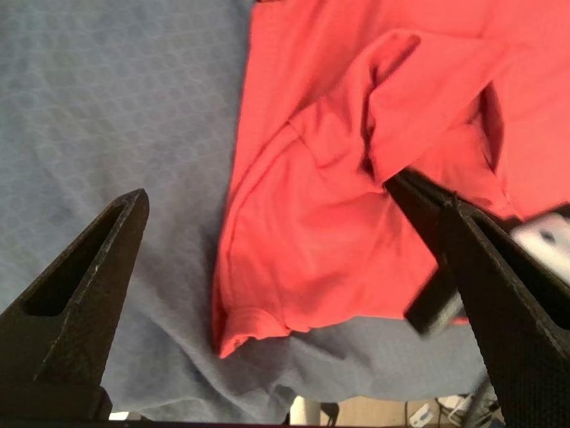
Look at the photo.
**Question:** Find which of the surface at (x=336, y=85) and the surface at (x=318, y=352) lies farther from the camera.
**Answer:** The surface at (x=318, y=352).

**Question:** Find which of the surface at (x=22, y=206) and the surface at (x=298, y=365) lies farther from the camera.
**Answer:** The surface at (x=298, y=365).

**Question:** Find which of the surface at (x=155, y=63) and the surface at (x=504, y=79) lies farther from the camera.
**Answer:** The surface at (x=504, y=79).

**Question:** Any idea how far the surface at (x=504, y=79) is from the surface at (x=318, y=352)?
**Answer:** 211mm.

